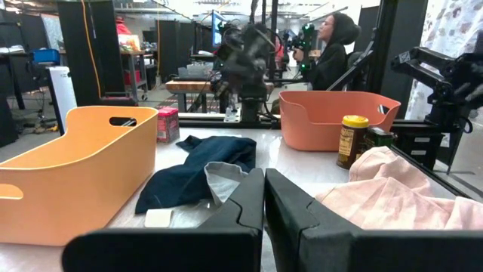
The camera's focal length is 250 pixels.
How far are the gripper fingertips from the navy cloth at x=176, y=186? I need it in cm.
Close to 33.4cm.
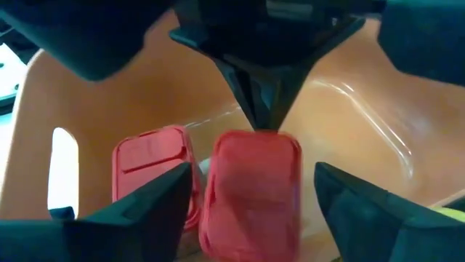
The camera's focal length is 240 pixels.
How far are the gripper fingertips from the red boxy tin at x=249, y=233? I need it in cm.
Close to 2.7cm.
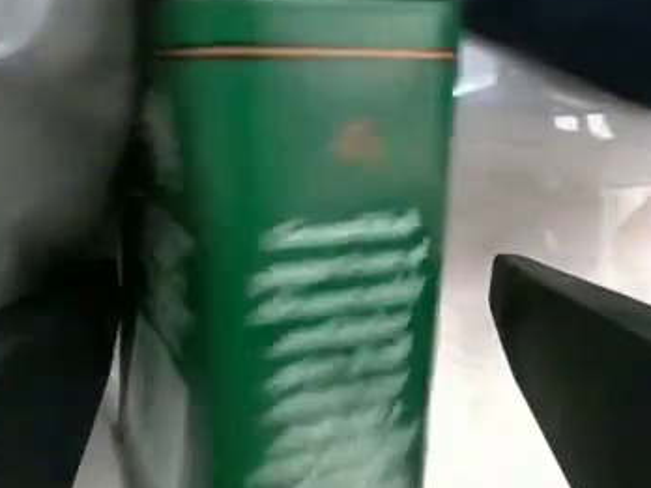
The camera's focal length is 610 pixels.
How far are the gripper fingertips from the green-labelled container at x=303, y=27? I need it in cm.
Close to 5.6cm.
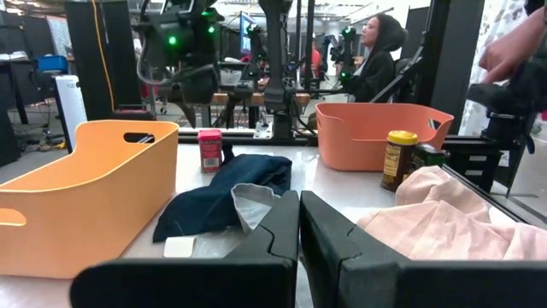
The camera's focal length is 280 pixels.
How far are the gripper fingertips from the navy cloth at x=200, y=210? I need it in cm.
Close to 33.5cm.
